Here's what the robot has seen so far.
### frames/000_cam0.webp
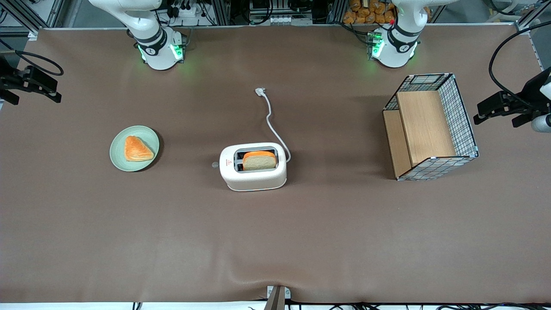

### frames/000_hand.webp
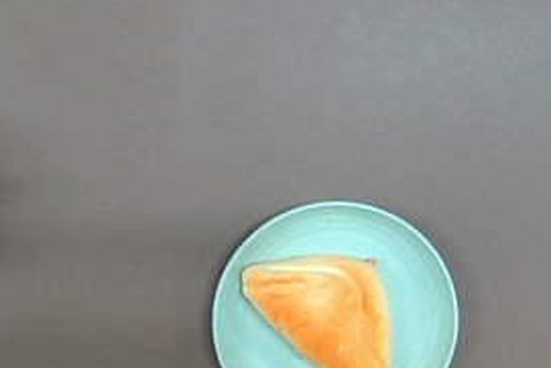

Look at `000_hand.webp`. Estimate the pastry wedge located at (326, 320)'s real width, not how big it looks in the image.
~0.101 metres
